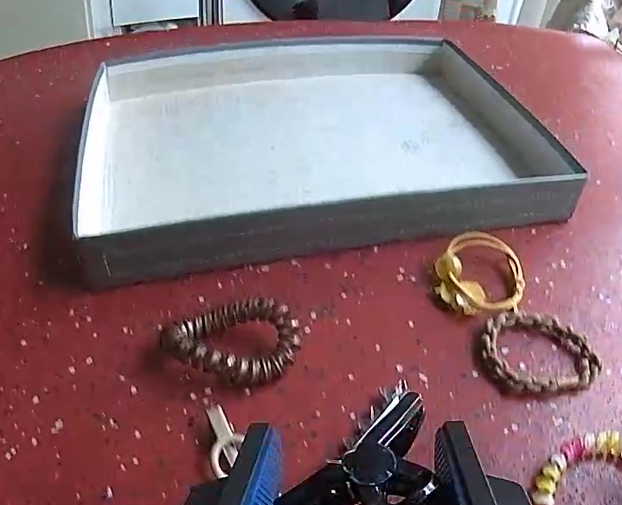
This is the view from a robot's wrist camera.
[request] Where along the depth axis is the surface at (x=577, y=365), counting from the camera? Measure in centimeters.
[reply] 23.7 cm
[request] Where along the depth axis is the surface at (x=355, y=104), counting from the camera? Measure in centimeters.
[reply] 40.1 cm
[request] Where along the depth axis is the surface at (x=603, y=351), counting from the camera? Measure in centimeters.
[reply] 24.3 cm
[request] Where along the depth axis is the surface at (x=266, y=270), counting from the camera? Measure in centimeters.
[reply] 27.4 cm
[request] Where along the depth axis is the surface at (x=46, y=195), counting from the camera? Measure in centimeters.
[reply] 31.8 cm
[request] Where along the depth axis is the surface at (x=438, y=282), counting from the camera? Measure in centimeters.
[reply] 27.2 cm
